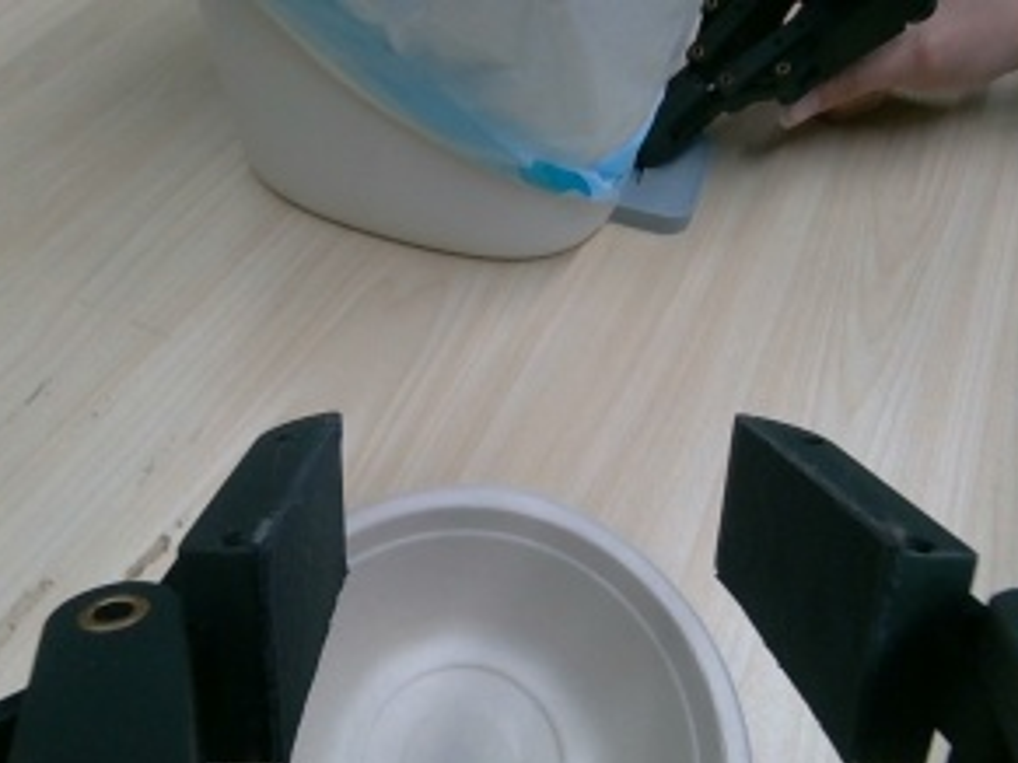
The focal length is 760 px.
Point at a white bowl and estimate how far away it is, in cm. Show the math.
Position in the image: (337, 155)
Edges: (221, 73), (545, 254)
Size in pixels = sqrt((545 - 221)**2 + (254 - 73)**2) = 371 px
True size ~ 14.6 cm
Distance = focal length * true size / size in pixels = 760 * 14.6 / 371 = 29.9 cm
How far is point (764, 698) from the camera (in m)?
0.226
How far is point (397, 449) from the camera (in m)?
0.272
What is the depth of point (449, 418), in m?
0.280
